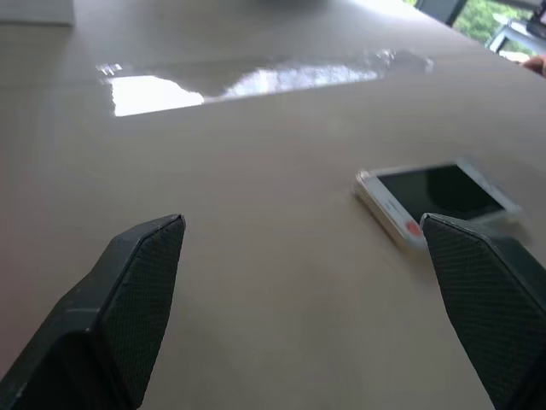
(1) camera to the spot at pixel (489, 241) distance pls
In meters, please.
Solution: 0.072 m.
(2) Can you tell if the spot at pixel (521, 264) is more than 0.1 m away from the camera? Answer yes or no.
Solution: No.
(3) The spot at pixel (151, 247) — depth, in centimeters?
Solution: Close to 7.6 cm.
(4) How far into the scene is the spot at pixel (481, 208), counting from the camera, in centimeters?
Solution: It's about 22.0 cm away.
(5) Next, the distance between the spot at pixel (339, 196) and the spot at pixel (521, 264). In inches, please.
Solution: roughly 5.6 in
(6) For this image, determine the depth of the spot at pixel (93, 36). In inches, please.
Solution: Around 10.7 in.
